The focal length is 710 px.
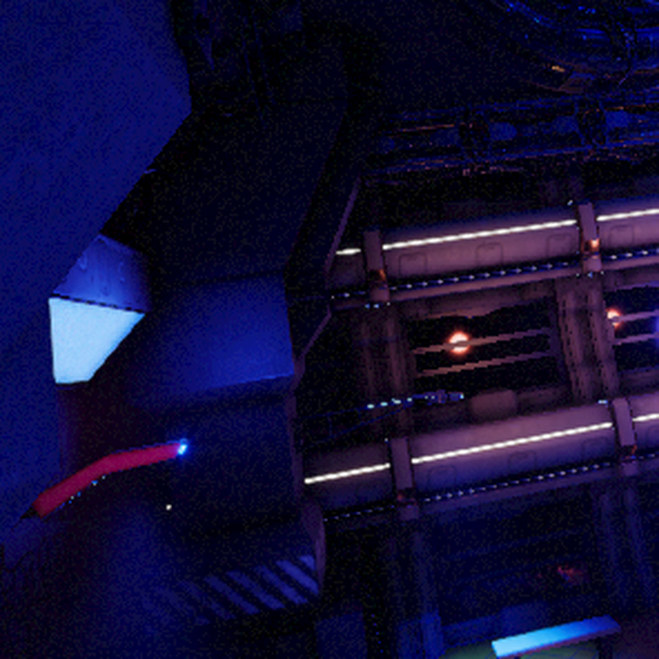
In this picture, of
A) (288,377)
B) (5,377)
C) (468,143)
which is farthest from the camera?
(468,143)

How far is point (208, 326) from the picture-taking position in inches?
500

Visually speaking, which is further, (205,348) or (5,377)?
(205,348)

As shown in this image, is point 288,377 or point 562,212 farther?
point 562,212

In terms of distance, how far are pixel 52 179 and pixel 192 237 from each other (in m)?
11.2

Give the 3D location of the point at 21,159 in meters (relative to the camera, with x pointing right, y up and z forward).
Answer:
(-0.60, 0.36, 1.54)

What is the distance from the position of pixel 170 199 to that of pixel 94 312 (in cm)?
307

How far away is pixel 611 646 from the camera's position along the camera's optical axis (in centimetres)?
1414

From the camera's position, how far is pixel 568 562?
17.0m

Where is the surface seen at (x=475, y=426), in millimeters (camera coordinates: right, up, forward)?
(3347, -2090, 16106)

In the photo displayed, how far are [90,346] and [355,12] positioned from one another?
701 centimetres

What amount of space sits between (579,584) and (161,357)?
36.2 ft

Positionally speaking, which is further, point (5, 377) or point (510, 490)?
point (510, 490)

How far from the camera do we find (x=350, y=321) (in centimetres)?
1679

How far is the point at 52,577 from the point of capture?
10.9 metres

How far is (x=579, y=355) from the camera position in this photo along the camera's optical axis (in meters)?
16.6

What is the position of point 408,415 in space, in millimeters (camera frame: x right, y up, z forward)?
(1917, -1858, 16688)

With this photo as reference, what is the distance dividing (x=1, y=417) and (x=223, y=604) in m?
11.0

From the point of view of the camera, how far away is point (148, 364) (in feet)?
41.7

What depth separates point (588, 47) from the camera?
9.10 m

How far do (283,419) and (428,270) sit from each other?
520 cm

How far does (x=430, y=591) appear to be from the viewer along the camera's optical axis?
660 inches

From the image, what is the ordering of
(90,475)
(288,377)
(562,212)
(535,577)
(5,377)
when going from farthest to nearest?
(535,577)
(562,212)
(288,377)
(90,475)
(5,377)
